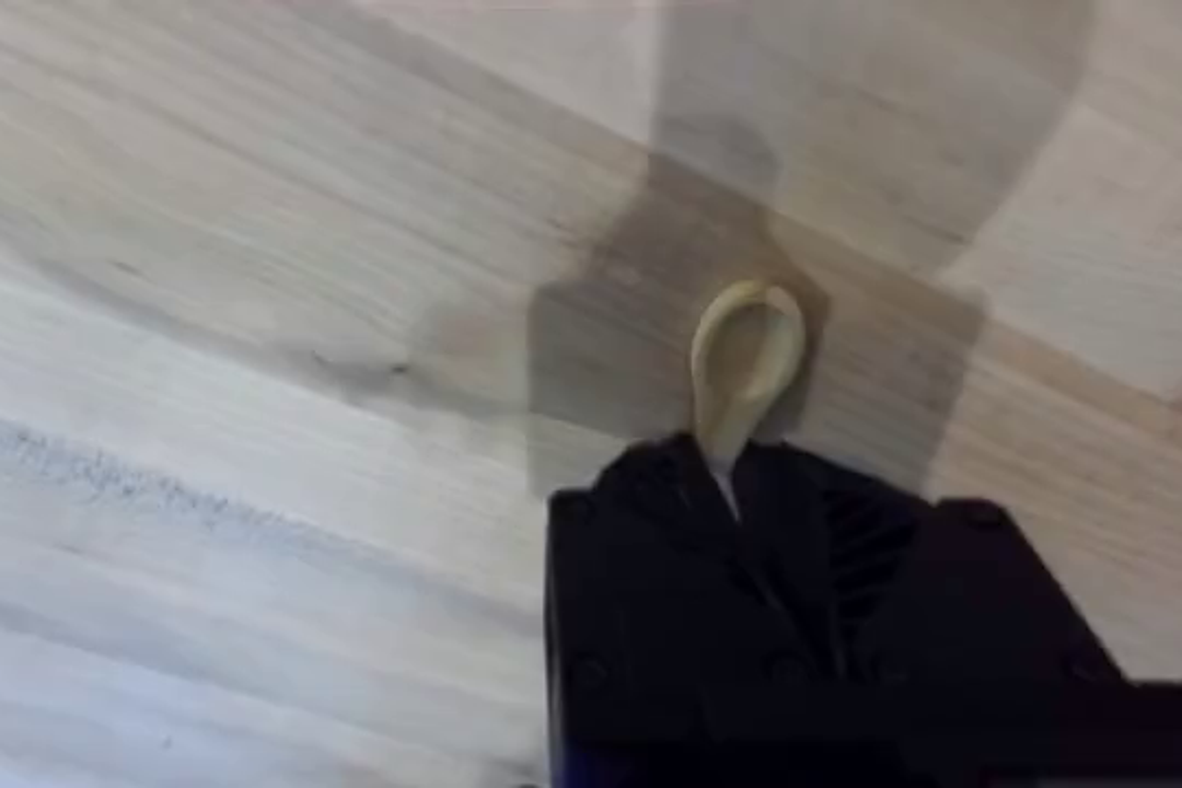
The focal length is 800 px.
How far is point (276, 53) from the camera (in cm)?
15.7
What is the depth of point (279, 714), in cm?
28.1
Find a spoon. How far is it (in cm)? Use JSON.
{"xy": [745, 366], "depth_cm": 19.2}
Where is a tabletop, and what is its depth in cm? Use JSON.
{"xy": [171, 329], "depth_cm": 19.4}
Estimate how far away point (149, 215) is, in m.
0.177
